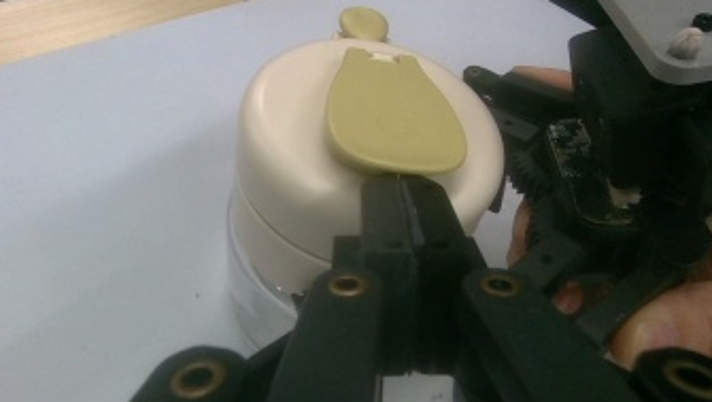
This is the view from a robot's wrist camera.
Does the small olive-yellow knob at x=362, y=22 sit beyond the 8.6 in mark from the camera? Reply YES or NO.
NO
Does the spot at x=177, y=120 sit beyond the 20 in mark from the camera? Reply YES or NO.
NO
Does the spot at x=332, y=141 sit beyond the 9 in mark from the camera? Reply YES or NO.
NO
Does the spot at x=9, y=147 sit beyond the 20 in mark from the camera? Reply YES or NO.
NO
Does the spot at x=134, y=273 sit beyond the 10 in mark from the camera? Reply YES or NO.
NO
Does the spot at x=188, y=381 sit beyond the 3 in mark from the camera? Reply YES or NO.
NO
